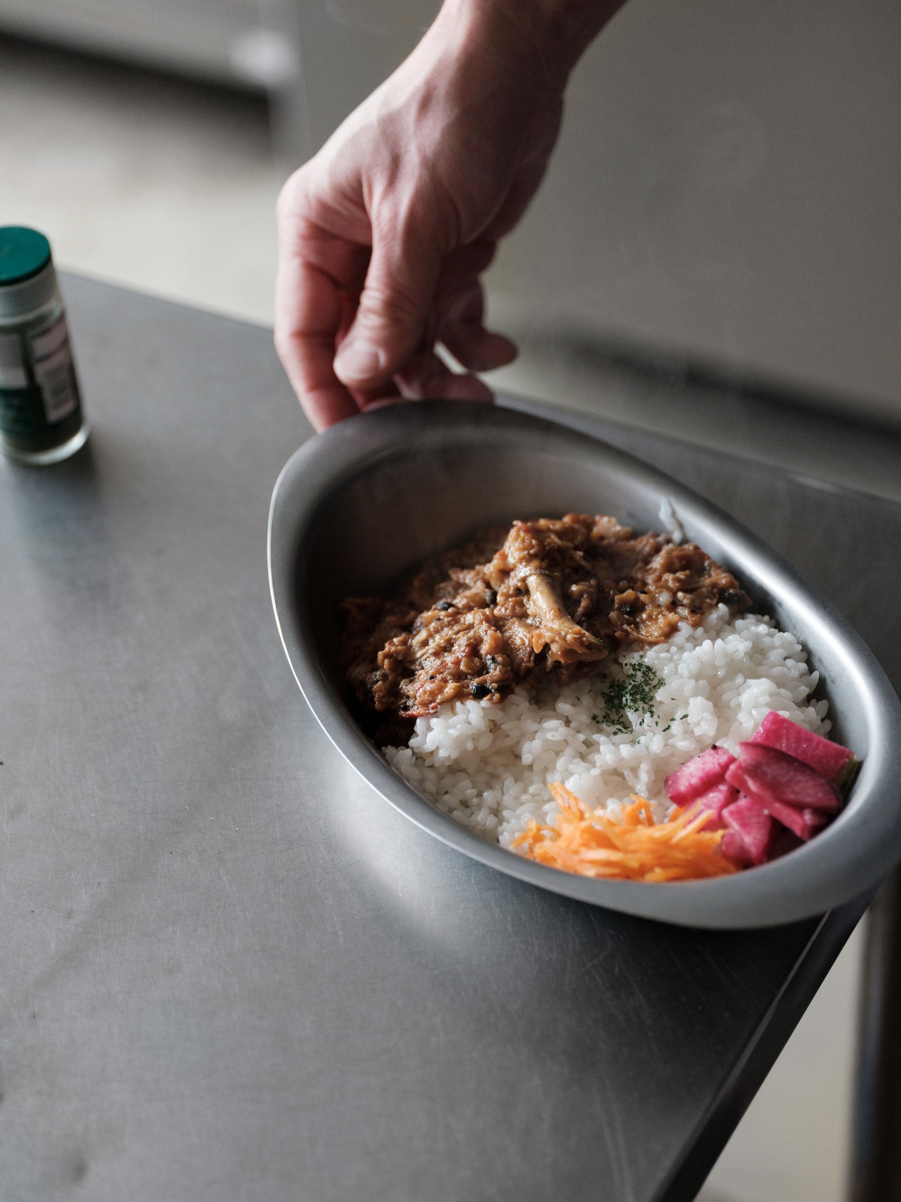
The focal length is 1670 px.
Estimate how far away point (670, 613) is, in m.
0.589
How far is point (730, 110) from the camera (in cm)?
84.8
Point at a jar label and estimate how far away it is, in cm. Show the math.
Location: (54, 370)
Edges: (51, 326), (59, 421)
Size in pixels = √((59 - 51)² + (421 - 326)²) = 95 px
Physical size ≈ 3.7 cm
Distance = focal length · physical size / size in pixels = 1670 · 3.7 / 95 = 65.0 cm
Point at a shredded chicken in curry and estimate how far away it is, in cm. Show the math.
Location: (525, 611)
Edges: (345, 658), (716, 564)
Size in pixels = √((716 - 345)² + (658 - 564)²) = 383 px
Physical size ≈ 13.6 cm
Distance = focal length · physical size / size in pixels = 1670 · 13.6 / 383 = 59.3 cm
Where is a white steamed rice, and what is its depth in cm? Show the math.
Location: (597, 757)
Edges: (413, 786), (806, 664)
Size in pixels = √((806 - 413)² + (786 - 664)²) = 412 px
Physical size ≈ 13.9 cm
Distance = focal length · physical size / size in pixels = 1670 · 13.9 / 412 = 56.3 cm
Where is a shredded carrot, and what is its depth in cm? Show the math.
Location: (626, 844)
Edges: (523, 832), (737, 868)
Size in pixels = √((737 - 523)² + (868 - 832)²) = 217 px
Physical size ≈ 6.7 cm
Distance = focal length · physical size / size in pixels = 1670 · 6.7 / 217 = 51.6 cm
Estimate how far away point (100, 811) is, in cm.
56.7
